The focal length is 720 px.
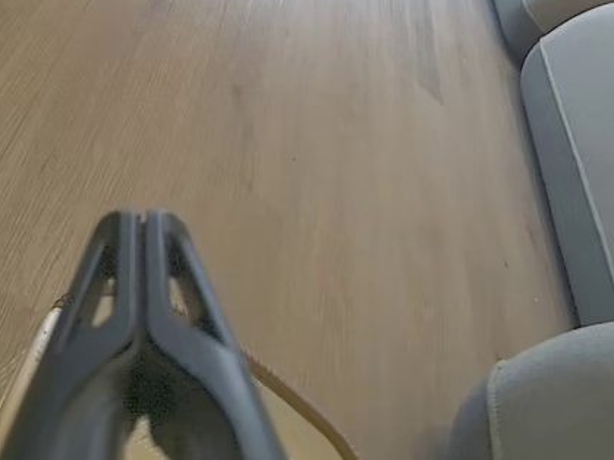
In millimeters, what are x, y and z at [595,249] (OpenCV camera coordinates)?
(496, 28, 1392)

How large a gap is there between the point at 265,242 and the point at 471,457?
311mm

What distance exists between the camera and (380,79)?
1326 millimetres

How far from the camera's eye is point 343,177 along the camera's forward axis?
107.4 cm

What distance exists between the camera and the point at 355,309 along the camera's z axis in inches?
37.15

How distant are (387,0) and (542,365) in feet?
3.187

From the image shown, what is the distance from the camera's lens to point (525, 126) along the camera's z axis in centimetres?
175.9

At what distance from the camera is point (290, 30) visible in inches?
46.54

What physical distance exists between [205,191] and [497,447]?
399 millimetres

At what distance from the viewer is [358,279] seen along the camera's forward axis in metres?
0.980

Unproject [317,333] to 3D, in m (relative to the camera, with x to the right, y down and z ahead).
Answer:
(0.007, 0.117, 0.864)

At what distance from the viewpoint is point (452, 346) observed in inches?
41.98

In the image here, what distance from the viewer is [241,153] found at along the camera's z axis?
3.013ft

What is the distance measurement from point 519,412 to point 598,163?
0.819 meters

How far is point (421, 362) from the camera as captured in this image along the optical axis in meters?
0.995

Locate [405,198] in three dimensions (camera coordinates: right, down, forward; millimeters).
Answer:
(146, -53, 1176)

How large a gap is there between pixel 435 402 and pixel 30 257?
57.1 cm
